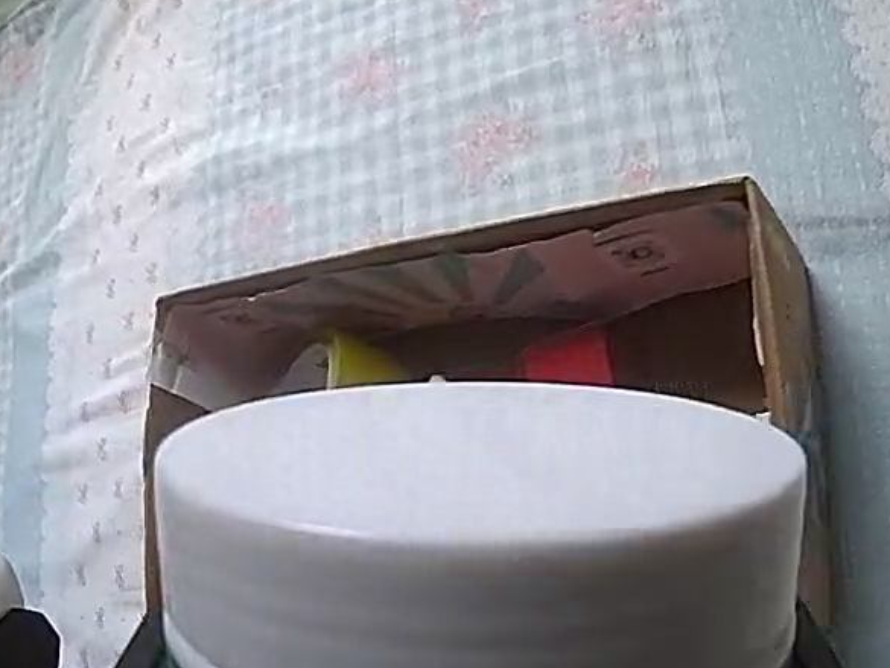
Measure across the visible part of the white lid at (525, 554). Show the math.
Real size ~ 5.9 cm
Edge pixels: (158, 554), (799, 554)
Apparent size = 799 - 158 = 641 px
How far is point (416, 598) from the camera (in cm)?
6.7
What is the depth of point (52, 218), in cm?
72.6
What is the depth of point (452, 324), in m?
0.485
